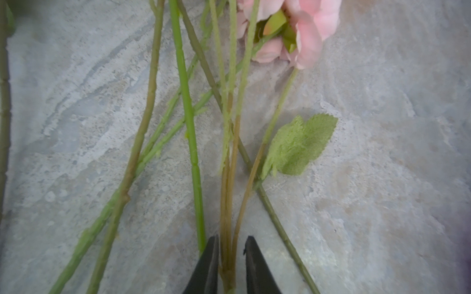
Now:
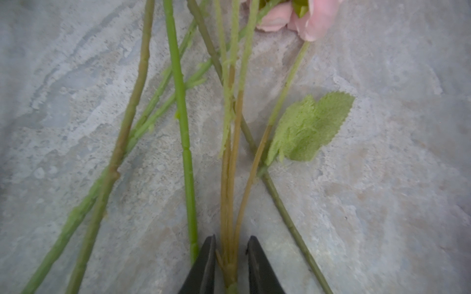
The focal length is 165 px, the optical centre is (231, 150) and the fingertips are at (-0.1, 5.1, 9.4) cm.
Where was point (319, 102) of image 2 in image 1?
[307, 122]
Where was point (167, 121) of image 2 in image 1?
[171, 145]
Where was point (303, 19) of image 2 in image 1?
[293, 53]
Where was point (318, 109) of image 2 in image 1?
[306, 128]
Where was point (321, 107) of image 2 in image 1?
[309, 126]
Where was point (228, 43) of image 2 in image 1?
[227, 75]
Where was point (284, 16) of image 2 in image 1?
[275, 50]
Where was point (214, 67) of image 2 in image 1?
[213, 96]
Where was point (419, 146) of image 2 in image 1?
[397, 163]
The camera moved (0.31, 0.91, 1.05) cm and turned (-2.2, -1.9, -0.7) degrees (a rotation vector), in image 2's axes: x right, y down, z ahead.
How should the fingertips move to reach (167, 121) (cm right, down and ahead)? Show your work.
Match in image 1: (171, 145)
Lens distortion: small, but non-square pixels can throw off triangulation
Depth ≈ 10.7 cm
Right of the camera = (x − centre x) × depth / focal length = (167 − 231) × 10.7 / 165 = -4.2 cm
Down from the camera = (y − centre y) × depth / focal length = (121 − 150) × 10.7 / 165 = -1.9 cm
Offset = (right, down, depth) − fingertips = (-4.2, -1.9, 10.7) − (-0.1, 5.1, 9.4) = (-4.1, -7.0, 1.3) cm
Between the fingers? no
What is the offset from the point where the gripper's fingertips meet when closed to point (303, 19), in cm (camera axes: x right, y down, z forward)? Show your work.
Match in image 1: (293, 53)
Lens distortion: small
With the camera's turn undone = (293, 53) rotated by (2.2, 1.9, 0.7) degrees = (302, 44)
Disparity in y = 44 − 19 = 25 px
Pixels from centre = 44 − 150 = -106 px
Depth = (focal length × move down − pixels from centre × move ahead) / disparity = (165 × 0.91 − (-106) × 1.05) / 25 = (150.15 − (-111.3)) / 25 = 261.45 / 25 = 10.5 cm
Right of the camera ≈ 4.6 cm
Down from the camera ≈ -7.9 cm
Offset = (right, down, depth) − fingertips = (4.6, -7.9, 10.5) − (-0.1, 5.1, 9.4) = (4.7, -13.0, 1.1) cm
Between the fingers? no
